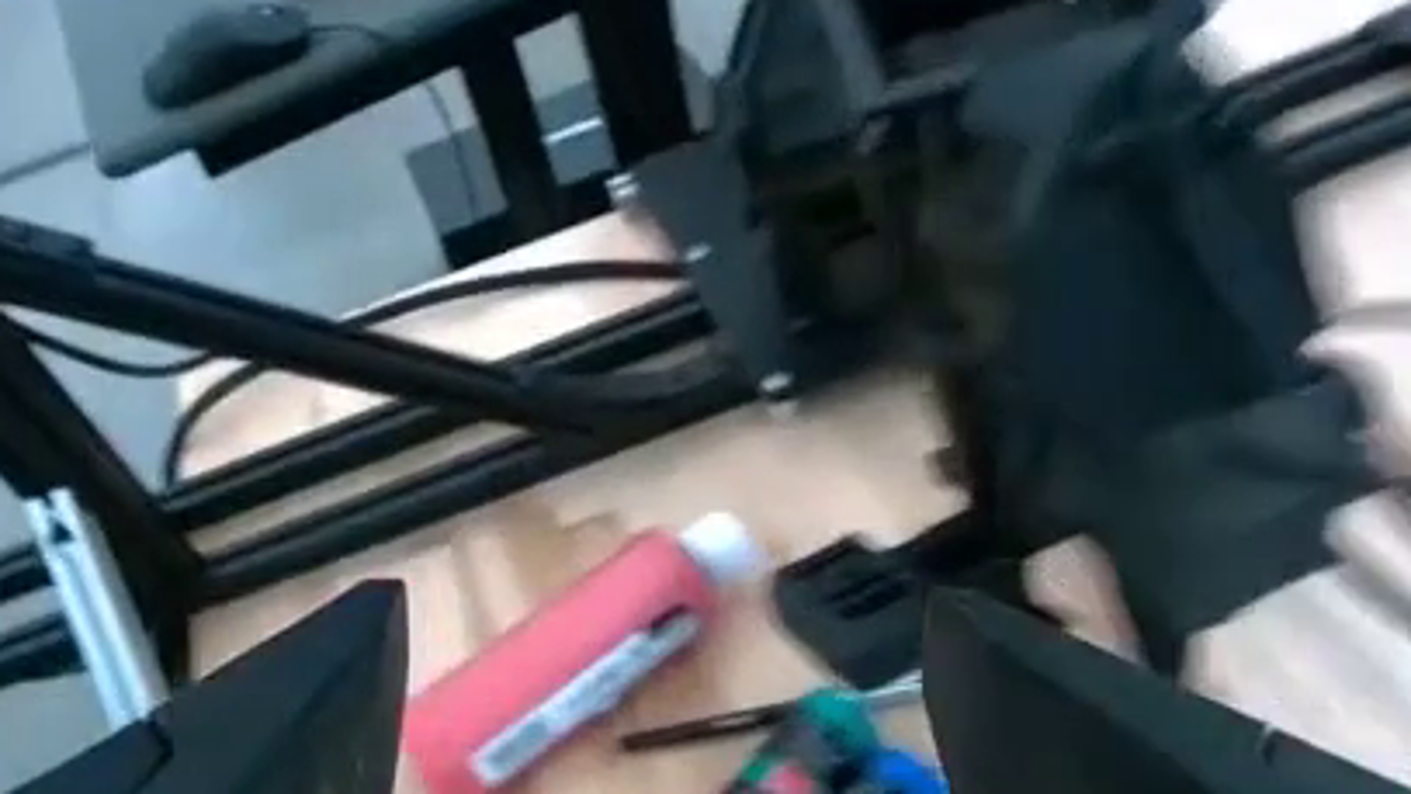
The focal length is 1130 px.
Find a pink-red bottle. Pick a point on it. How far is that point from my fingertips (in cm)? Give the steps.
Where the fingertips would meet: pixel (670, 631), depth ≈ 10.9 cm
Pink-red bottle: pixel (549, 677), depth ≈ 43.6 cm
Forward = object depth - fingertip depth = 43.6 - 10.9 = 32.7 cm
Right of the fingertips ≈ -1.5 cm
Down from the fingertips ≈ 7.3 cm
Total distance = sqrt(forward^2 + right^2 + down^2) = sqrt(32.7^2 + (-1.5)^2 + 7.3^2) = 33.5 cm
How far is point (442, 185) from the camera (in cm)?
184.5
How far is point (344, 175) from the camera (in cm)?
234.2
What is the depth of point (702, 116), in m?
0.880
